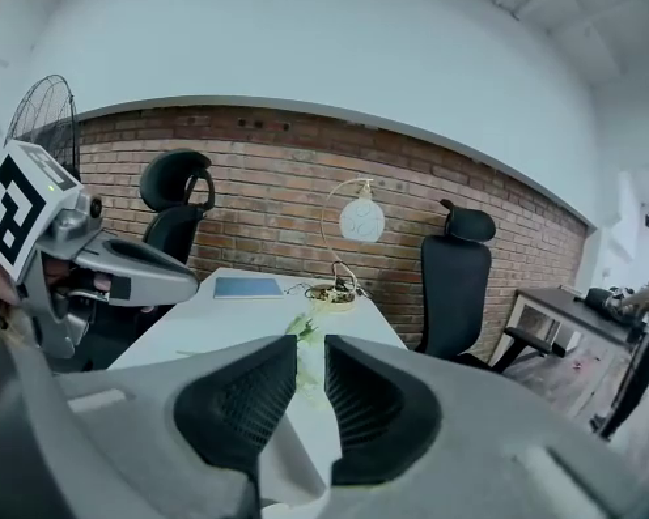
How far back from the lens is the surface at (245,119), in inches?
26.7
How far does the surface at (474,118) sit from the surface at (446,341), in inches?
38.6
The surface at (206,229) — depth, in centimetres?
78.0
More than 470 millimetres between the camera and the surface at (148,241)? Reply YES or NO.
NO
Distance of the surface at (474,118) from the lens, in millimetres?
653
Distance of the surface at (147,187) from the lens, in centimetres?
31.8
